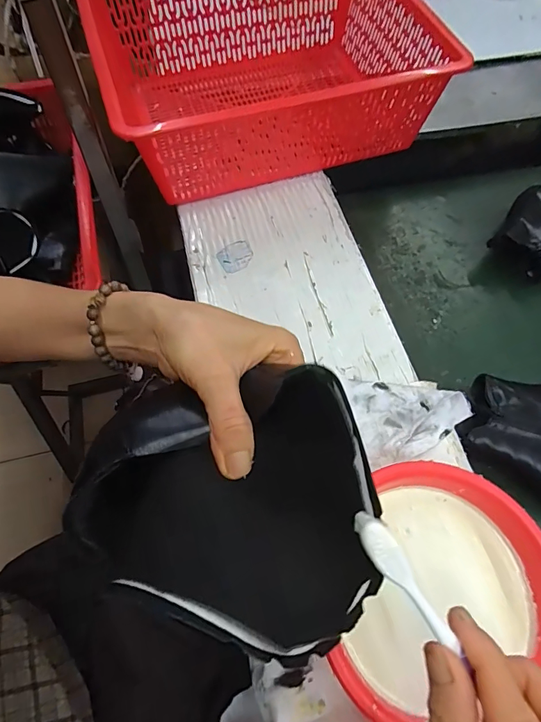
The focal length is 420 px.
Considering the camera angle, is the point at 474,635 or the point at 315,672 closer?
the point at 474,635

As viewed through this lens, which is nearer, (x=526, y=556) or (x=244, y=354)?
(x=244, y=354)

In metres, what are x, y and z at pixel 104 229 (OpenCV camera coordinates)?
(-0.278, -0.221, 0.697)

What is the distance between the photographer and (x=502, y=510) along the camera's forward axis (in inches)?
13.67

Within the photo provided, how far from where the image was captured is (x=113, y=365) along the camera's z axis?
0.308m

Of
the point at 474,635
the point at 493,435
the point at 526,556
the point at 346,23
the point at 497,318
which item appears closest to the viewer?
the point at 474,635

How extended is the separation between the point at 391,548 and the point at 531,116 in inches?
35.30

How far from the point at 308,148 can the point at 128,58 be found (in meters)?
0.372

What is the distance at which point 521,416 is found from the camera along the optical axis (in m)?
0.459

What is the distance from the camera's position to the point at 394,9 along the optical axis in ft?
2.076

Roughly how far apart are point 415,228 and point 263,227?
0.247 m

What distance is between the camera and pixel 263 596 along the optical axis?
22.7 cm

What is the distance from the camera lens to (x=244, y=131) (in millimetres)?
515

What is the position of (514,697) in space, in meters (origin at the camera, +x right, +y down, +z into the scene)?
(0.106, 0.147, 0.183)

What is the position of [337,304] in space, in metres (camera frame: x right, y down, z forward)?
(0.087, -0.073, 0.530)

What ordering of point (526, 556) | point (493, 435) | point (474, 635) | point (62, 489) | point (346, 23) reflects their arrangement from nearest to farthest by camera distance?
point (474, 635), point (526, 556), point (493, 435), point (346, 23), point (62, 489)

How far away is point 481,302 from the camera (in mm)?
591

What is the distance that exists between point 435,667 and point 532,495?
32.2 cm

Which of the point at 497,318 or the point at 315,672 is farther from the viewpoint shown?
the point at 497,318

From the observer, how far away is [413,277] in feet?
1.987

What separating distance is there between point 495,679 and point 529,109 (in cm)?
92.1

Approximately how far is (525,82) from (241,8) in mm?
557

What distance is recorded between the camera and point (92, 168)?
56.6 centimetres
